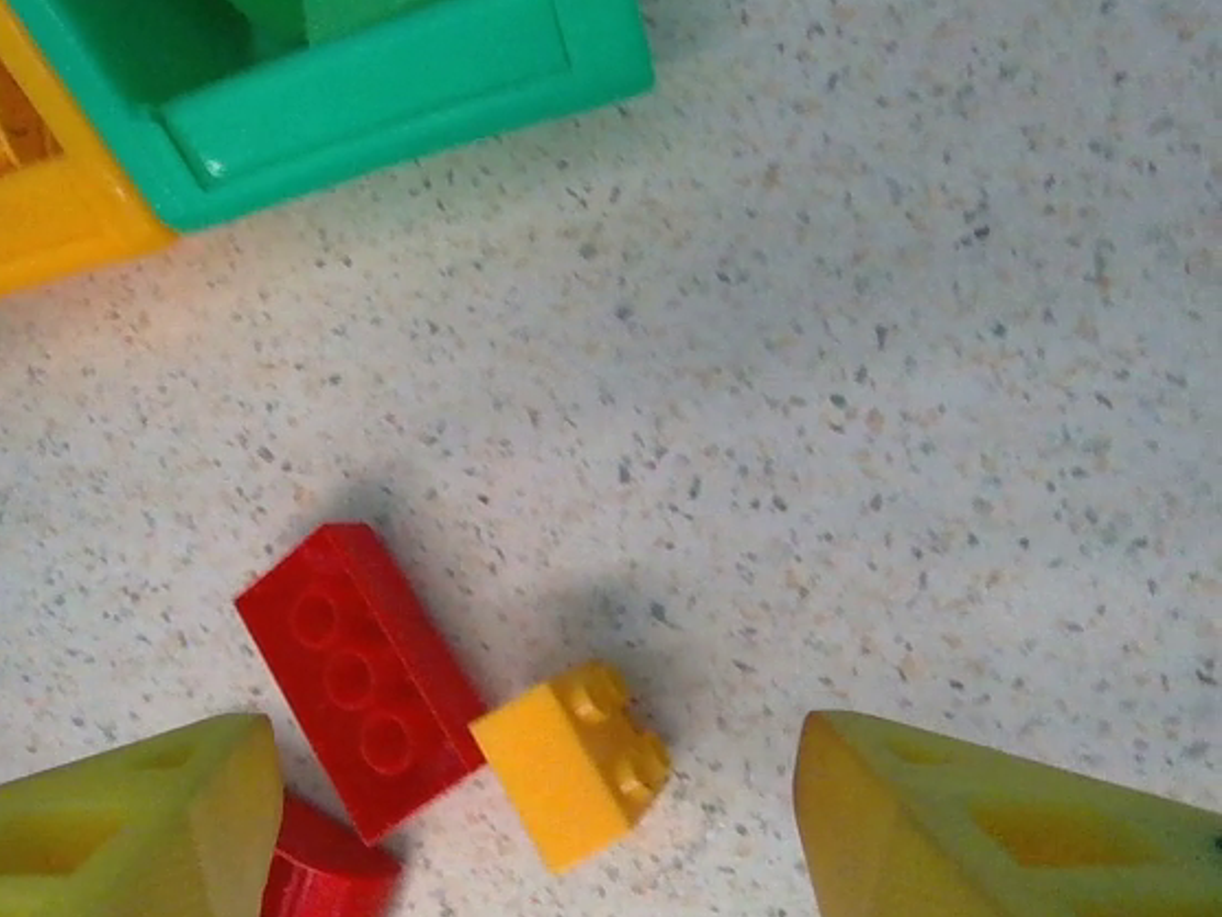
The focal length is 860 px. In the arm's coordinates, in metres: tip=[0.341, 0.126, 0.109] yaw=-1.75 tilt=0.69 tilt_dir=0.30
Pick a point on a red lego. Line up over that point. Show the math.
Red lego: at (371, 681)
Going straight down, the gripper lands at: (698, 661)
Error right in the picture ~ -0.067 m
Error up in the picture ~ -0.004 m
Picture right, in the arm's axes = (cos(yaw), sin(yaw)) = (cos(-1.75), sin(-1.75)) = (-0.178, -0.984)
Picture up, in the arm's axes = (-sin(yaw), cos(yaw)) = (0.984, -0.178)
Move = error right * picture right + error up * picture up = -0.067 * (-0.178, -0.984) + (-0.004) * (0.984, -0.178) = (0.008, 0.067) m
New position = tip + move = (0.341, 0.126) + (0.008, 0.067) = (0.349, 0.193) m
Distance to move = sqrt(0.008**2 + 0.067**2) = 0.067 m
Already lined up (within 0.02 m)? 0.067 >= 0.02, so no
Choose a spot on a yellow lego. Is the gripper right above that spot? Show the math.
Yellow lego: at (575, 768)
Going straight down, the gripper lands at: (698, 661)
Error right in the picture ~ -0.017 m
Error up in the picture ~ -0.016 m
Picture right, in the arm's axes = (cos(yaw), sin(yaw)) = (cos(-1.75), sin(-1.75)) = (-0.178, -0.984)
Picture up, in the arm's axes = (-sin(yaw), cos(yaw)) = (0.984, -0.178)
Move = error right * picture right + error up * picture up = -0.017 * (-0.178, -0.984) + (-0.016) * (0.984, -0.178) = (-0.013, 0.020) m
New position = tip + move = (0.341, 0.126) + (-0.013, 0.020) = (0.328, 0.146) m
Distance to move = sqrt((-0.013)**2 + 0.020**2) = 0.024 m
Lined up (within 0.02 m)? 0.024 >= 0.02, so no
